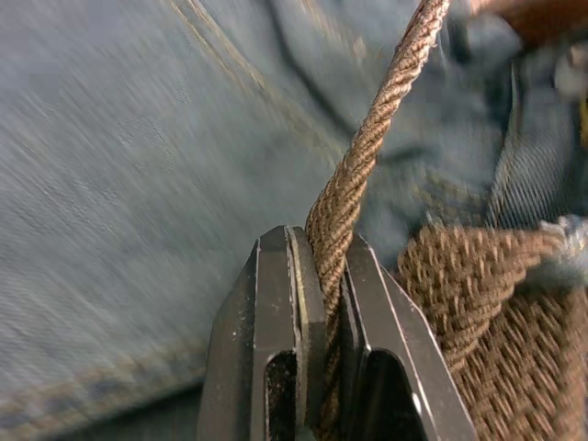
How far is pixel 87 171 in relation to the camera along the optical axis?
11.7cm

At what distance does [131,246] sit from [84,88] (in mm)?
62

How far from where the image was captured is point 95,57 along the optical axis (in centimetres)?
13.1

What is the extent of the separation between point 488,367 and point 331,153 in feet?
0.282

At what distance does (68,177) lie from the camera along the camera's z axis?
11.5 centimetres

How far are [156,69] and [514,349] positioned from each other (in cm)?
14.7

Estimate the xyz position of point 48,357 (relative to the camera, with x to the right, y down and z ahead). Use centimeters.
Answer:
(-6.5, 3.7, 9.5)

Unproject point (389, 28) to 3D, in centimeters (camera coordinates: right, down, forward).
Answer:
(4.3, -8.6, 16.0)

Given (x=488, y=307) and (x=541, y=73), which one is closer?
(x=488, y=307)

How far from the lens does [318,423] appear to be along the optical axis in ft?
0.213

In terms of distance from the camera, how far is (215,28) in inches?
5.69

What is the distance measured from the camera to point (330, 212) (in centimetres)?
7.3

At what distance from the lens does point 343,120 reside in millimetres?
142

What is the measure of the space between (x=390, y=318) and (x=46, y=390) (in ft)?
0.297

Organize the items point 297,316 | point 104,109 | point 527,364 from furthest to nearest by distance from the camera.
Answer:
point 104,109 → point 527,364 → point 297,316

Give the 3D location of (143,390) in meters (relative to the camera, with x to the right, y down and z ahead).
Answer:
(-0.041, 0.046, 0.097)

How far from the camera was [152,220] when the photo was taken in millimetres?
115

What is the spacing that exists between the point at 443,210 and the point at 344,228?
0.237ft

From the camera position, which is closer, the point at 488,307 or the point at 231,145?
the point at 488,307

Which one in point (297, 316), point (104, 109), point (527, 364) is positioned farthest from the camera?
point (104, 109)

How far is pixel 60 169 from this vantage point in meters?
0.115

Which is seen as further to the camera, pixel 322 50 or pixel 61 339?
pixel 322 50

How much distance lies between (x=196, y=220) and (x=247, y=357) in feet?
0.227
